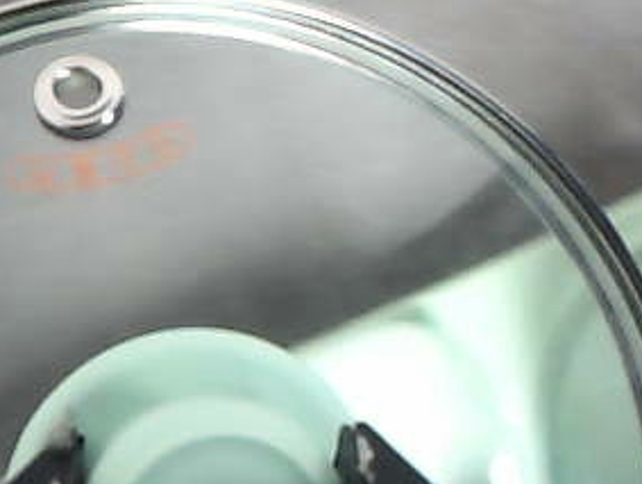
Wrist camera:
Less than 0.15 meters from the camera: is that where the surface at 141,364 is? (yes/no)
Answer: Yes
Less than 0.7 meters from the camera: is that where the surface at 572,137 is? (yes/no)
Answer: Yes
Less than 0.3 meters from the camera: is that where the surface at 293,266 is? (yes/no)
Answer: No
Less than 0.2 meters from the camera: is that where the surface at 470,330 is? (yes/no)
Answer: No
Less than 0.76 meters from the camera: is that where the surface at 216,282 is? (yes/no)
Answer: Yes
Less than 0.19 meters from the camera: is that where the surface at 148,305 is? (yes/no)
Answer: No
